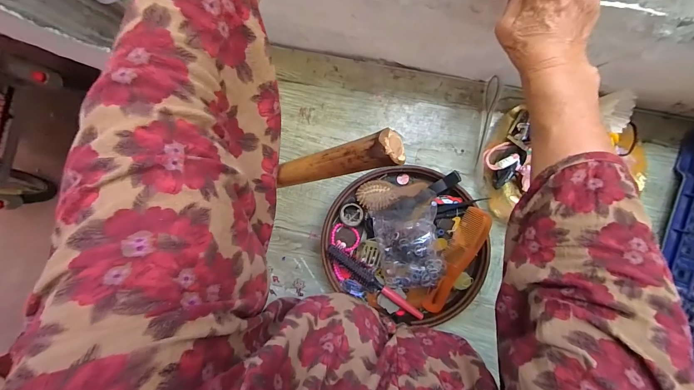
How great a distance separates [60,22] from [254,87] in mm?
404

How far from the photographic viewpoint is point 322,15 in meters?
0.476

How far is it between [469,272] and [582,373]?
13.84 inches

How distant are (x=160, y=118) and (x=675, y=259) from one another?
70.6cm

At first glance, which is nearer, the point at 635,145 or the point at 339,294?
the point at 339,294

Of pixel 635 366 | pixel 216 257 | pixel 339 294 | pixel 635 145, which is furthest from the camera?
pixel 635 145

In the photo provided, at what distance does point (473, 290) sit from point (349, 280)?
0.732 feet

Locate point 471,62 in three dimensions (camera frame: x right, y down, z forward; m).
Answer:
(0.203, -0.216, 0.489)

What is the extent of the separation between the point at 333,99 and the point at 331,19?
15.6 cm

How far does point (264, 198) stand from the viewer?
303mm

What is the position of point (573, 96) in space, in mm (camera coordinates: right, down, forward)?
(213, -92, 281)

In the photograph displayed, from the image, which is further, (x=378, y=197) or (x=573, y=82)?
(x=378, y=197)

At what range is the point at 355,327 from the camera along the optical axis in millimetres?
322

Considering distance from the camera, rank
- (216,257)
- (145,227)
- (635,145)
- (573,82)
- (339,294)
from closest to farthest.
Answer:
(145,227)
(216,257)
(573,82)
(339,294)
(635,145)

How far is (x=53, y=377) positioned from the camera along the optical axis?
4.69 inches

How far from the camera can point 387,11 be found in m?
0.412

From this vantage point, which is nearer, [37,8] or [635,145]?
[37,8]

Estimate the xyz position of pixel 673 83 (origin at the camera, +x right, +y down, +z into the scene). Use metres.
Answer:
(0.447, -0.152, 0.410)

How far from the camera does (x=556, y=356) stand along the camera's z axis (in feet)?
0.760

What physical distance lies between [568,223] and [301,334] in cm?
25.3

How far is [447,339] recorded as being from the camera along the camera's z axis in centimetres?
36.0

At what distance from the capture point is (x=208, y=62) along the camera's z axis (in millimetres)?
211

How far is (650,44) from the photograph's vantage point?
336 millimetres
